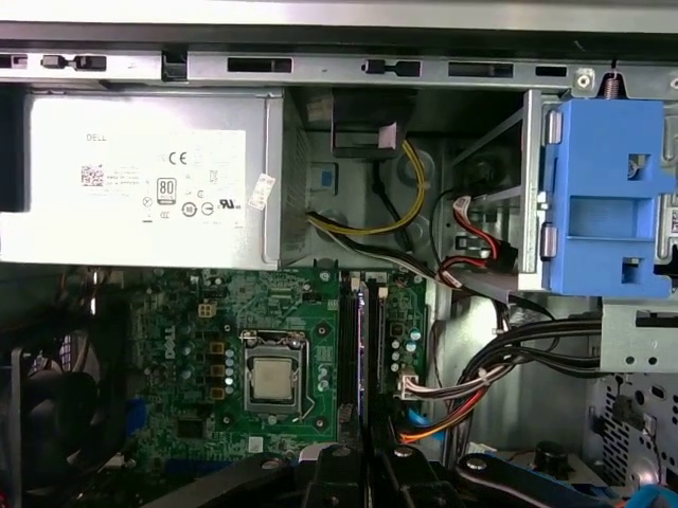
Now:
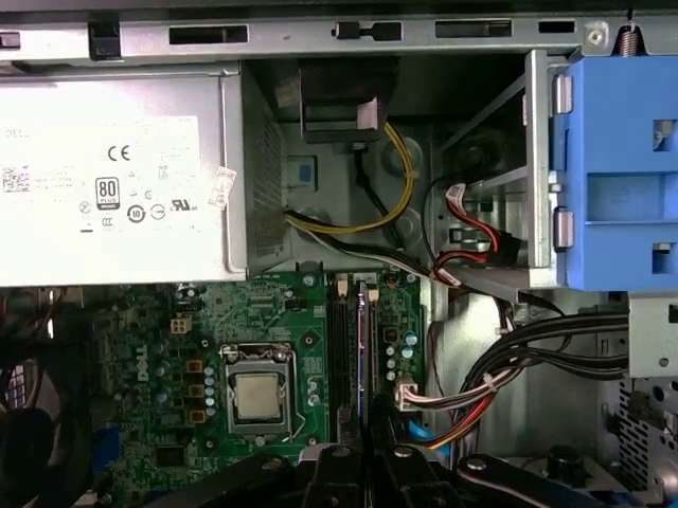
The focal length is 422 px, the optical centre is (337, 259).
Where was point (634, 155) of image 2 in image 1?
[610, 182]
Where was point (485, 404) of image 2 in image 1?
[479, 396]
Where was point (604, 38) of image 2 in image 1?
[591, 82]
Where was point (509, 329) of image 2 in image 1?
[504, 330]
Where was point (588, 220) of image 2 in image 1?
[569, 235]
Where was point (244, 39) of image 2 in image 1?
[288, 70]
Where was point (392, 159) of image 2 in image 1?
[407, 170]
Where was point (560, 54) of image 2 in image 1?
[554, 93]
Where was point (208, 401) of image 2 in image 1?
[227, 380]
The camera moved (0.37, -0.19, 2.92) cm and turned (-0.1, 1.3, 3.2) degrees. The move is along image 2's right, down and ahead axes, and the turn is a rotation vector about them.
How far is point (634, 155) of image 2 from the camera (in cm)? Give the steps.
In image 1: (610, 182)
Lens distortion: small
With the camera's turn undone = (610, 182) rotated by (0.1, -1.3, -3.2) degrees = (592, 168)
Disparity in x = 592 - 634 = -42 px
Pixels from centre = 592 - 337 = 255 px
Depth = (focal length * move right - pixels from centre * move ahead) / disparity = (422 * 0.37 - 255 * 2.92) / (-42) = (156.14 - 744.6) / (-42) = -588.46 / (-42) = 14.0 cm
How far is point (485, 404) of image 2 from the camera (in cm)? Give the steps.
In image 1: (479, 396)
Lens distortion: small
With the camera's turn undone = (479, 396) rotated by (0.1, -1.3, -3.2) degrees = (476, 386)
Disparity in y = 386 - 404 = -18 px
Pixels from centre = 386 - 259 = 127 px
Depth = (focal length * move down - pixels from centre * move ahead) / disparity = (422 * (-0.19) - 127 * 2.92) / (-18) = (-80.18 - 370.84) / (-18) = -451.02 / (-18) = 25.1 cm
